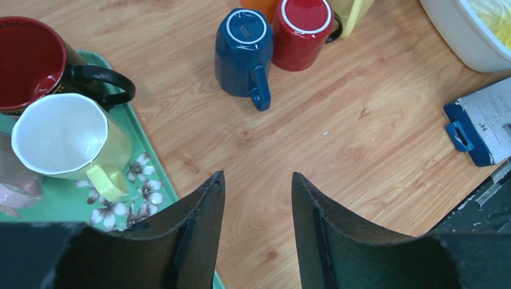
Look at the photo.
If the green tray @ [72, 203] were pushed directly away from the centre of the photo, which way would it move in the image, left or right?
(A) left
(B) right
A
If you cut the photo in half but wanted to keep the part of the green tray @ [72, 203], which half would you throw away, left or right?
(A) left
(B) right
B
